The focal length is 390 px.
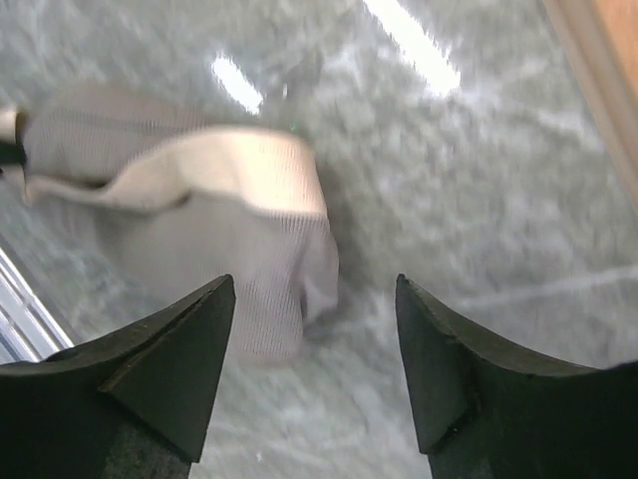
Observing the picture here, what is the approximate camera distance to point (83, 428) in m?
0.061

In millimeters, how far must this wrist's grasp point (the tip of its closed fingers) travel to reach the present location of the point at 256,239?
54

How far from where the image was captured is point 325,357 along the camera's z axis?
24.4 centimetres

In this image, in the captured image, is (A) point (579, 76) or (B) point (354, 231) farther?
(B) point (354, 231)

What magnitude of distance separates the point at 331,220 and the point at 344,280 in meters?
0.036

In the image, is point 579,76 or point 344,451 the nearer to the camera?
point 579,76

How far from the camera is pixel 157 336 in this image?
3.48 inches

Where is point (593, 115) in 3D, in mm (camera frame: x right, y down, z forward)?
(120, -55, 175)

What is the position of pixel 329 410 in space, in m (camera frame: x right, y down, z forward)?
(0.002, 0.111, 0.251)

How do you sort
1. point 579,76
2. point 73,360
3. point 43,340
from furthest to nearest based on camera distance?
point 43,340 → point 579,76 → point 73,360

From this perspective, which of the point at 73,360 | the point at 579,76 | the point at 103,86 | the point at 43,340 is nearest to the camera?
the point at 73,360

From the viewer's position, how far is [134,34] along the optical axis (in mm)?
239

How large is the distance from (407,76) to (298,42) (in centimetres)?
6.2

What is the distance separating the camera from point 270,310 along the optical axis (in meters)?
0.200

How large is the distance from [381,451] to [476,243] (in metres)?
0.145

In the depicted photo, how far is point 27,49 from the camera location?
26.7 cm

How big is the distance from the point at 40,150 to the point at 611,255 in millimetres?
288

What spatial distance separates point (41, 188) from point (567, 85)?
0.265 metres

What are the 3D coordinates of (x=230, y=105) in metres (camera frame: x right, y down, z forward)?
(-0.056, -0.077, 0.229)

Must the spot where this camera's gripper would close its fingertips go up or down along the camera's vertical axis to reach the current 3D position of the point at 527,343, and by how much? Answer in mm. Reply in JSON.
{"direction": "down", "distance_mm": 37}

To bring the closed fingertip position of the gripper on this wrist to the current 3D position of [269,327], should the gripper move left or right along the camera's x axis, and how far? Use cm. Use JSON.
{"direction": "left", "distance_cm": 2.4}

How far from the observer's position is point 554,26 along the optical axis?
171 millimetres

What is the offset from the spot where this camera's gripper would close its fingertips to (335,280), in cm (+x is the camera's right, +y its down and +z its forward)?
(1.0, 0.4, 5.6)

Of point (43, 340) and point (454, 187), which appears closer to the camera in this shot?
point (454, 187)

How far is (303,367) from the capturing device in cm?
25.0

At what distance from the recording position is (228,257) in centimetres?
20.5

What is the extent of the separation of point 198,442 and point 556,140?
0.191 metres
